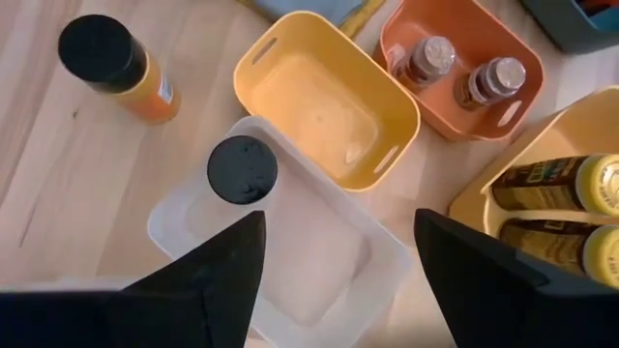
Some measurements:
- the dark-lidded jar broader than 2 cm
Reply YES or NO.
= YES
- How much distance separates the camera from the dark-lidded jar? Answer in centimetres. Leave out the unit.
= 20.2
